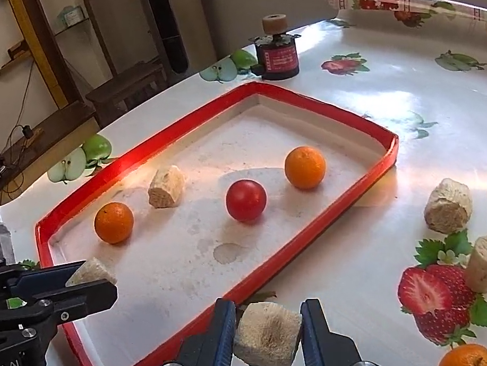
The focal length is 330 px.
**Moving from the beige chunk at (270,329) to the orange at (470,365), does the horizontal pixel coordinate increase?**
yes

**Trimming the picture from its right side, which would disappear sooner: the beige chunk or the orange at (470,365)?**
the orange

**In a re-render with exponential distance fog, which would show stronger contrast, the beige chunk or the tomato at (246,195)?**
the beige chunk

**Suppose the beige chunk were placed in the tomato at (246,195)'s spot. Would it appear smaller in the camera image than it does now?**
yes

